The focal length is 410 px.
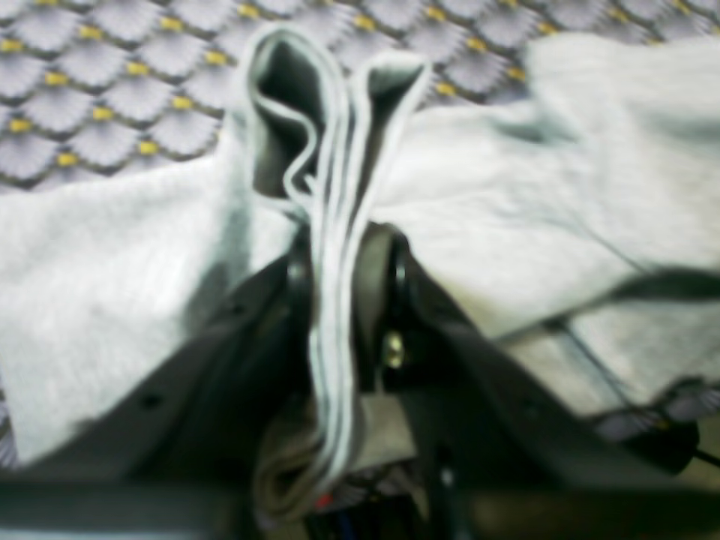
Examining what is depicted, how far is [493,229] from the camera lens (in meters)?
0.190

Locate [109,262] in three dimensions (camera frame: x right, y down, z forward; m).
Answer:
(-0.107, -0.003, 0.168)

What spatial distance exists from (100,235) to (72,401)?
69 millimetres

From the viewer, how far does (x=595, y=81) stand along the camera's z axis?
7.63 inches

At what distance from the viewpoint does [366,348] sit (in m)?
0.103

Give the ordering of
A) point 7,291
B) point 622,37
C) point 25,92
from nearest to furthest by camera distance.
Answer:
point 7,291 < point 25,92 < point 622,37

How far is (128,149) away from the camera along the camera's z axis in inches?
7.59

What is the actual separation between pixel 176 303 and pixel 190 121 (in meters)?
0.094

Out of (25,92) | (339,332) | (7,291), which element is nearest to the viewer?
(339,332)

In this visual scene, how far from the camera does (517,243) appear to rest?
7.41 inches

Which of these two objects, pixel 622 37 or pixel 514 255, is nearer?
pixel 514 255

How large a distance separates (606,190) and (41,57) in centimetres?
27.3

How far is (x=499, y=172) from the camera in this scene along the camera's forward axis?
0.191m

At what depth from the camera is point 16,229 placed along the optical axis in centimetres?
16.4

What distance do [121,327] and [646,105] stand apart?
0.822 ft

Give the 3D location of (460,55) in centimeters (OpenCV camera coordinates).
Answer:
(5.1, -10.9, 21.0)

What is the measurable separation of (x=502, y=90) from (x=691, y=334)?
0.149 meters

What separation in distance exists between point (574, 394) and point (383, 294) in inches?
5.61

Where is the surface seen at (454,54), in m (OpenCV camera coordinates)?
(0.047, -0.109, 0.209)

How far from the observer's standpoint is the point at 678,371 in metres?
0.197

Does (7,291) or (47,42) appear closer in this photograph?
(7,291)

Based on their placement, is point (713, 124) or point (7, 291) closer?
point (7, 291)

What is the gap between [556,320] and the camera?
193 mm
